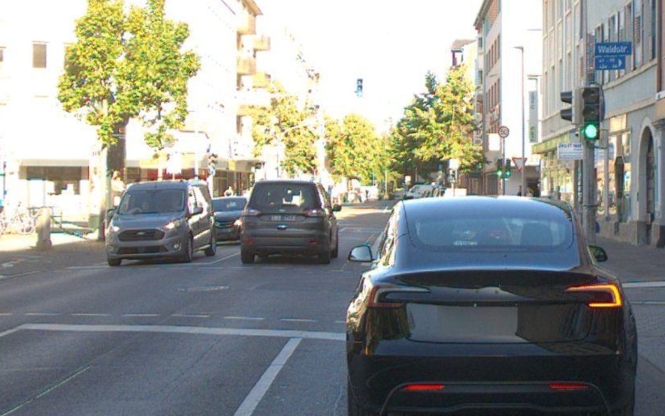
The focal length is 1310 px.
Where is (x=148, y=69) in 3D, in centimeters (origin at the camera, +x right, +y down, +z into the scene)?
(-555, -402, 4029)

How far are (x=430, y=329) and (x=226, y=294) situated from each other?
1184 cm

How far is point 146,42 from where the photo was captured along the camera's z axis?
40.4m

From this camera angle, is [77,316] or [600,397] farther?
[77,316]

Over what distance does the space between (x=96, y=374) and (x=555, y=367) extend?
4989 millimetres

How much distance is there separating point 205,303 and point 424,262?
1032cm

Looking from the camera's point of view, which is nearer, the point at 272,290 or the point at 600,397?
the point at 600,397

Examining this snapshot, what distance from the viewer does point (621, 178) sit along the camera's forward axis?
43.5 m

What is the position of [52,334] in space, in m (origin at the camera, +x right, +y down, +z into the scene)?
(-2.96, 1.28, 14.30)

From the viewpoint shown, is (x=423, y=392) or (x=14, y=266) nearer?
(x=423, y=392)

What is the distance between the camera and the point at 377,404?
7.54 metres

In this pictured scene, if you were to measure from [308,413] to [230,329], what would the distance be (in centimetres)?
522

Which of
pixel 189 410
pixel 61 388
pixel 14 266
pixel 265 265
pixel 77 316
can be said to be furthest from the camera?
pixel 14 266

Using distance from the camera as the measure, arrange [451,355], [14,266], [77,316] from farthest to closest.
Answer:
[14,266], [77,316], [451,355]

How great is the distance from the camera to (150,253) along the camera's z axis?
94.3 feet

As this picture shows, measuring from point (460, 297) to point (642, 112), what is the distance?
102 ft

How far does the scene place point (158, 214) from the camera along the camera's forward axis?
96.9 feet

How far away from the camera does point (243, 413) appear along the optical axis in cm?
909

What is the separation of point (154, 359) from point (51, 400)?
2.29 m

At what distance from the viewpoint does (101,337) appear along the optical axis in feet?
45.3

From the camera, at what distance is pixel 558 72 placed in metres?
57.8

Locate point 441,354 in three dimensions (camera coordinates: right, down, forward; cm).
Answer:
(62, 79, 740)

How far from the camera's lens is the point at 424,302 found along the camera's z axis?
753 cm
